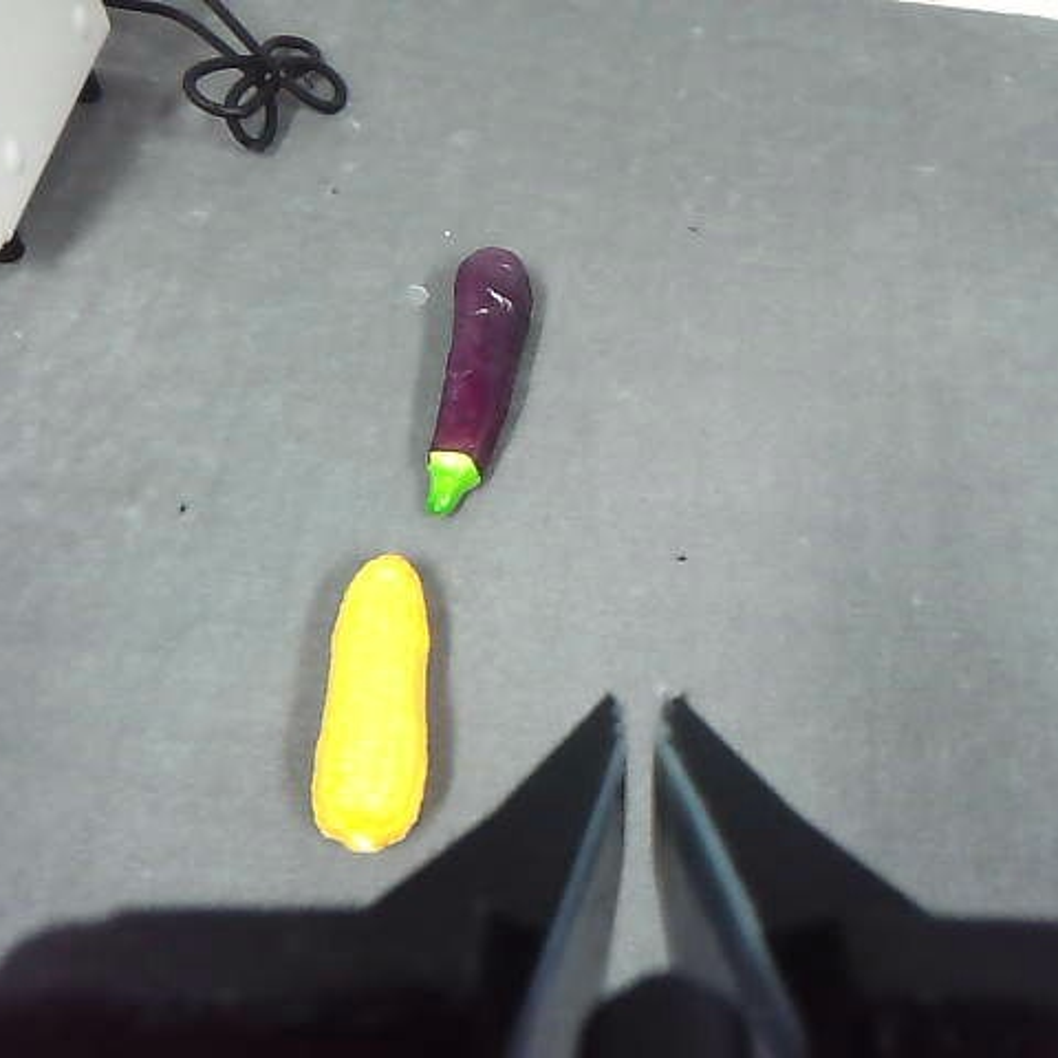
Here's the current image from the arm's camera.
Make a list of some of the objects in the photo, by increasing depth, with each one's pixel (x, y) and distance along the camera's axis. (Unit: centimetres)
- yellow corn cob: [371, 750], 39.7 cm
- purple eggplant: [492, 289], 53.0 cm
- black coiled cable: [272, 67], 61.4 cm

